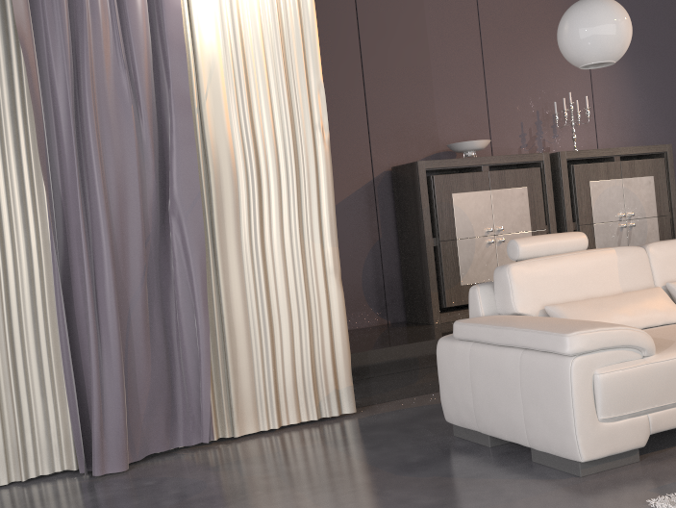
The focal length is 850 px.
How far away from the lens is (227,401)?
4208 millimetres

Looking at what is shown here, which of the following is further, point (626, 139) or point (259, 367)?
point (626, 139)

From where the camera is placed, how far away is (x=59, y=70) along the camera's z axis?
376 centimetres

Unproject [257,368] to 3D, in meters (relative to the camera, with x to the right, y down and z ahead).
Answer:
(-0.40, 0.58, 4.27)

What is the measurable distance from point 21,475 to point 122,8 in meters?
2.15

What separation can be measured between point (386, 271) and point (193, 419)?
2.22 metres

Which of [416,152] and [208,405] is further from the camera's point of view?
[416,152]

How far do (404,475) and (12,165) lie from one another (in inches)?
86.0

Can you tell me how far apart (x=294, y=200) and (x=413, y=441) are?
53.2 inches

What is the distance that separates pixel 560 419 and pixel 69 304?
2.15m

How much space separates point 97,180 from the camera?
3.77 metres

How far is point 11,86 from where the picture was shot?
381cm

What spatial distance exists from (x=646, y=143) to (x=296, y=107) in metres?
3.70

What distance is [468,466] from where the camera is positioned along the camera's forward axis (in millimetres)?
3362

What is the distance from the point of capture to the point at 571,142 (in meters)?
6.58

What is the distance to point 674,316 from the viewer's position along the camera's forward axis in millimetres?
3853

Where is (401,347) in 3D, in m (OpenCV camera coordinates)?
(0.36, 0.53, 4.78)

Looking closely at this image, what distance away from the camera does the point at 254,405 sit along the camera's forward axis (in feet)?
14.0

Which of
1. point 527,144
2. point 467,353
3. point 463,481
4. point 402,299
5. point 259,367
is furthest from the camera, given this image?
point 527,144

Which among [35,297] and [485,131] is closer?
[35,297]

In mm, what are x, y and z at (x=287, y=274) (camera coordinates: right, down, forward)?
(-260, 106, 4354)

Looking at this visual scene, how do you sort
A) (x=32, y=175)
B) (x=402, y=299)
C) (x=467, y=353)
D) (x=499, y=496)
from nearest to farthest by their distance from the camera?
(x=499, y=496)
(x=467, y=353)
(x=32, y=175)
(x=402, y=299)

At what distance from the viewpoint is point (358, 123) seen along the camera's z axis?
5818 millimetres
